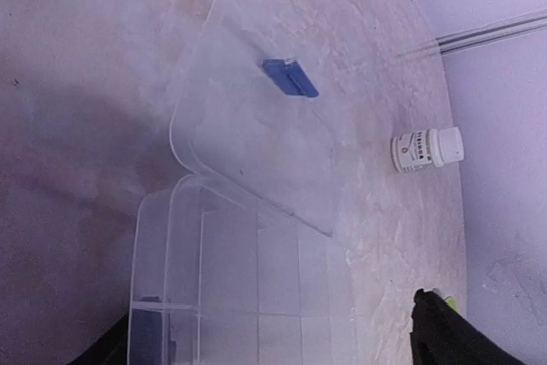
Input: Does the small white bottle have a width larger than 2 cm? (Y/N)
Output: Y
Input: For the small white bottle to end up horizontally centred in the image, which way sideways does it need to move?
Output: Left
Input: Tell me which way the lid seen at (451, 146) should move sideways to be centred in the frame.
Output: Left
